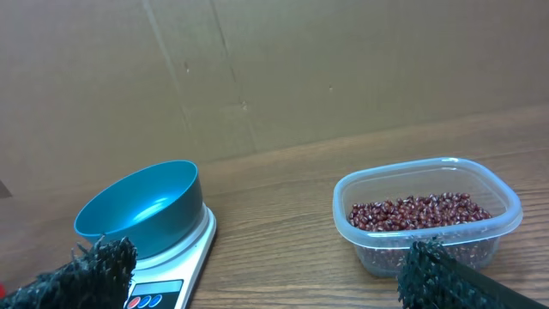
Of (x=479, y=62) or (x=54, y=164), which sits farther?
(x=54, y=164)

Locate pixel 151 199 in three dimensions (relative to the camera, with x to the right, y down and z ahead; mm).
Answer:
(-197, 76, 453)

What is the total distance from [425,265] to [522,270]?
0.261m

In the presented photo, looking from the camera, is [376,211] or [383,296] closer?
[383,296]

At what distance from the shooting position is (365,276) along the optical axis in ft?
0.957

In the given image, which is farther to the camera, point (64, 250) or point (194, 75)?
point (194, 75)

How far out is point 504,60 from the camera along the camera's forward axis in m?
0.498

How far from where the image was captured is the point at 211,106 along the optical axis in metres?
0.628

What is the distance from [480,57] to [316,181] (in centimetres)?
37.6

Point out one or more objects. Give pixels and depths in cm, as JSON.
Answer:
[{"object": "plain cardboard wall", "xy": [256, 69], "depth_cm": 57.7}]

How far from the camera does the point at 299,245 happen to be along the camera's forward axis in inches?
14.01

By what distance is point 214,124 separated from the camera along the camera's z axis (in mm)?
645

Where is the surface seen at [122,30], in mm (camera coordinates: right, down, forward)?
(-318, -260, 587)

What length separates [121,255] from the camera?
8.7cm

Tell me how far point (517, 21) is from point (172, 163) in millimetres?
626

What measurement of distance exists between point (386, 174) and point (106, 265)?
0.308 m

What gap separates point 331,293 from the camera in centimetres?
28.5

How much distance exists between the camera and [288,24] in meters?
0.531
